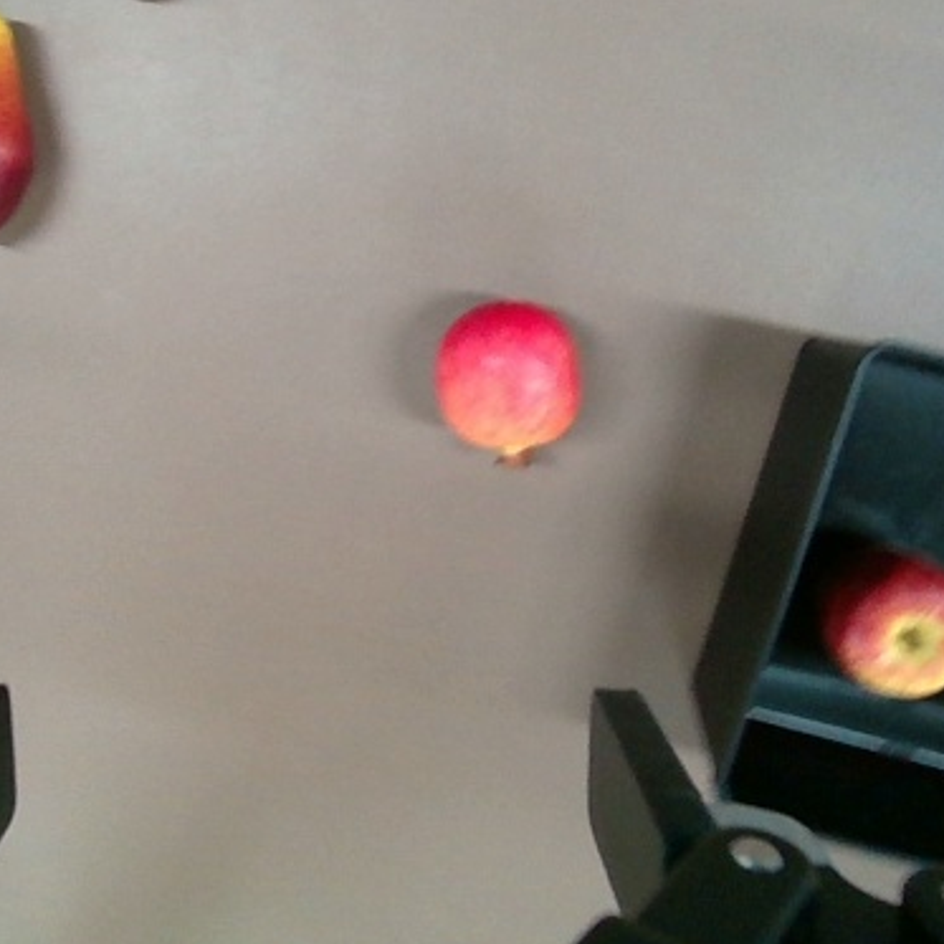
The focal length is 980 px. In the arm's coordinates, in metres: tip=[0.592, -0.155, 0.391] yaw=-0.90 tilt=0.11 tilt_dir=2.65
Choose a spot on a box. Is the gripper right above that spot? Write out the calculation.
Box: at (785, 537)
Going straight down, the gripper lands at: (415, 387)
Offset right in the image ≈ 0.182 m
Offset up in the image ≈ -0.062 m
Image right, in the arm's axes = (cos(yaw), sin(yaw)) = (cos(-0.90), sin(-0.90)) = (0.622, -0.783)
Image up, in the arm's axes = (-sin(yaw), cos(yaw)) = (0.783, 0.622)
Move = offset right × image right + offset up × image up = 0.182 × (0.622, -0.783) + (-0.062) × (0.783, 0.622) = (0.065, -0.181) m
Goal = tip + move = (0.592, -0.155) + (0.065, -0.181) = (0.657, -0.336) m
Distance to move = √(0.065² + (-0.181)²) = 0.192 m
Lined up (within 0.02 m)? 0.192 ≥ 0.02, so no
